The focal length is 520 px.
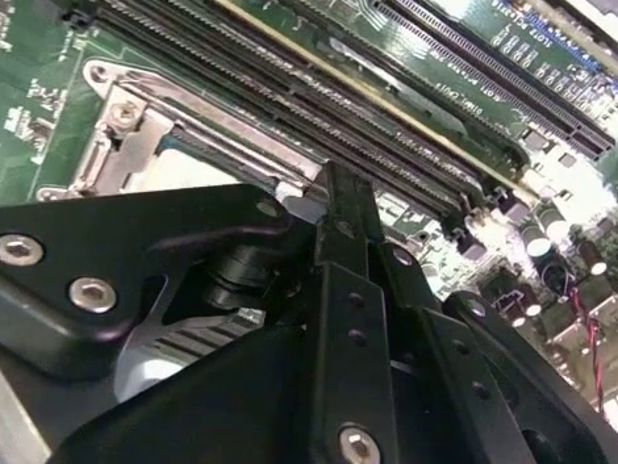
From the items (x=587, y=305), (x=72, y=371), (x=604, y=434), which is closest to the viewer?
(x=72, y=371)

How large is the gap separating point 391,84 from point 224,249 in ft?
0.29

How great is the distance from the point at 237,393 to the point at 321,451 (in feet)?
0.05

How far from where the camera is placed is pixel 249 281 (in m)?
0.11

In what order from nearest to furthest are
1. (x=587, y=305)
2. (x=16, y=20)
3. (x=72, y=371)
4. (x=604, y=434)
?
1. (x=72, y=371)
2. (x=604, y=434)
3. (x=16, y=20)
4. (x=587, y=305)

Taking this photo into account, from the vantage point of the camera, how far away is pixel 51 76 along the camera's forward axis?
0.539ft

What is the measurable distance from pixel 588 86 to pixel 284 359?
0.14 meters

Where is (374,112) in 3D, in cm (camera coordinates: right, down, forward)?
(2.1, -3.9, 16.8)

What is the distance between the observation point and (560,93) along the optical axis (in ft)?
0.54

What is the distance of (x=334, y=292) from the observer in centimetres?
9.1

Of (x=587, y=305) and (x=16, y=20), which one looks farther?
(x=587, y=305)

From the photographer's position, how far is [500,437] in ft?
0.25

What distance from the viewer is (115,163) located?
0.18 meters

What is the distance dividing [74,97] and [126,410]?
136mm

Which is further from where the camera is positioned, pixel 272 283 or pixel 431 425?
pixel 272 283

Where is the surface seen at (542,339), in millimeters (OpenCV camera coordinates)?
(96, 44, 214)

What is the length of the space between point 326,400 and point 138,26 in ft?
0.42

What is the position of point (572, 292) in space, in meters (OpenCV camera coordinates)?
(0.096, 0.022, 0.190)

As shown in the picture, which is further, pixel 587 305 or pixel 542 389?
pixel 587 305

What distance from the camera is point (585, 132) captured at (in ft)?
0.53

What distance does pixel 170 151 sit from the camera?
0.17 m

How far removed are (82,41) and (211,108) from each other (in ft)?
0.14

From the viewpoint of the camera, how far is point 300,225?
0.12 metres
